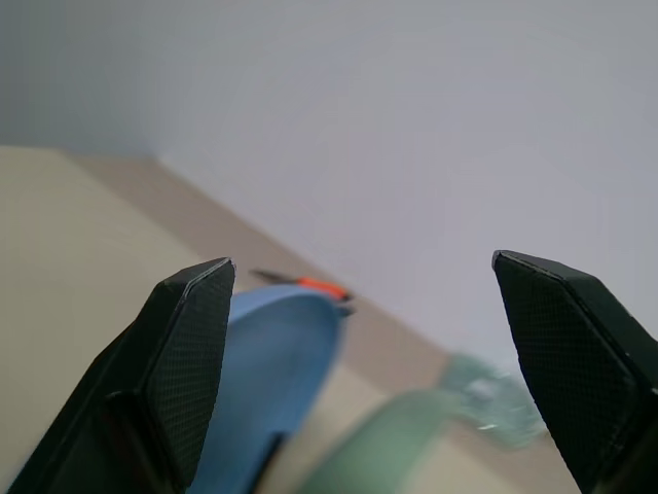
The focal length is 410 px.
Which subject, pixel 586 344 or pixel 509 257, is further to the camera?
pixel 509 257

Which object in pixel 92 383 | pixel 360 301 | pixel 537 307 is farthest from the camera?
pixel 360 301

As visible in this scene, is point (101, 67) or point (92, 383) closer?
point (92, 383)

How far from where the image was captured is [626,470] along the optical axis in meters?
0.060

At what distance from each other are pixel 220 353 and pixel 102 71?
0.938 meters

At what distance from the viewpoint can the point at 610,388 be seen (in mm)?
61

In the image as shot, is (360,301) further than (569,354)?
Yes

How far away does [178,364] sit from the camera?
0.218 ft

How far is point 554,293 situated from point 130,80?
92.1 cm

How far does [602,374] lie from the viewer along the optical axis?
62 millimetres

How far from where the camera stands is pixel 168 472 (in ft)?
0.215

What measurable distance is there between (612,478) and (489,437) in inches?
17.32

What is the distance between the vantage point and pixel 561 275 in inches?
2.91

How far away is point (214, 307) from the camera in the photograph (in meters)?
0.086

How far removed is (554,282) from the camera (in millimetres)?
74

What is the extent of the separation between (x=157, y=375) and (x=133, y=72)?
35.53 inches

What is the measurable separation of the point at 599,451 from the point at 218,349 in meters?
0.072

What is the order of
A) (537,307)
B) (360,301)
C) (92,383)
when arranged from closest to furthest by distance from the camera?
(92,383)
(537,307)
(360,301)

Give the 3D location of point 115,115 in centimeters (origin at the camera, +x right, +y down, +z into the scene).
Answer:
(-43.3, -27.3, 84.0)

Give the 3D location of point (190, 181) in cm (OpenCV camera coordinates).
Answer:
(-26.1, -12.8, 79.7)

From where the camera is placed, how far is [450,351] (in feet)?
1.984

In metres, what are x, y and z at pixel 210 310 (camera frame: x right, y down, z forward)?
(-0.023, 0.013, 0.083)

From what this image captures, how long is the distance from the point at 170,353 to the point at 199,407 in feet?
0.059
